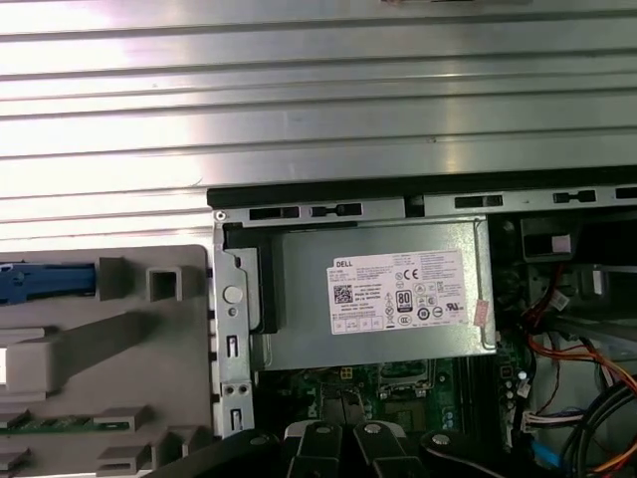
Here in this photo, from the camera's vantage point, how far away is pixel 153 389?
1.192ft

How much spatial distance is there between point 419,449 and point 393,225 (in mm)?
135

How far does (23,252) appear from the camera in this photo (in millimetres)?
369

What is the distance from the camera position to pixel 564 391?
35.6 cm

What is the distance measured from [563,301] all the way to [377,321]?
203 mm

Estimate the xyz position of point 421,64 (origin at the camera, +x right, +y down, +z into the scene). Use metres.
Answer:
(0.101, -0.177, 0.386)

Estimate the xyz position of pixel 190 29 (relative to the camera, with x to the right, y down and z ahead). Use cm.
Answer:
(-12.5, -20.9, 38.2)

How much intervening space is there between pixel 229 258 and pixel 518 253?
166mm

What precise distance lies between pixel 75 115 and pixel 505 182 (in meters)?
0.385

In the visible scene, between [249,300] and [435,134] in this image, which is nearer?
[249,300]

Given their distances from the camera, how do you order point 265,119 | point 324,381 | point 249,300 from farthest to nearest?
point 265,119
point 324,381
point 249,300

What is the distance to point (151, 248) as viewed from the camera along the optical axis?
37.0cm

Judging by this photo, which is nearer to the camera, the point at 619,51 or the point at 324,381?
the point at 324,381

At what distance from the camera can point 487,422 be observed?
354mm

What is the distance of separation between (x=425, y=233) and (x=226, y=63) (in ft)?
0.907

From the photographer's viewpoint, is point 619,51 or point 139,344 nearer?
point 139,344

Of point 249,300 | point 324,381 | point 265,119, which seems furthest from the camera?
point 265,119

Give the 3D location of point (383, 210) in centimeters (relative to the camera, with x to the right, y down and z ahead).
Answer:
(3.5, -1.8, 21.3)

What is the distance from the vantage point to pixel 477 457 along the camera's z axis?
0.312ft

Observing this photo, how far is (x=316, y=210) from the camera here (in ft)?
0.692

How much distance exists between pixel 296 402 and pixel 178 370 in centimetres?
11.4

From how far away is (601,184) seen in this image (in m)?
0.216

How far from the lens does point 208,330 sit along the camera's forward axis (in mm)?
370
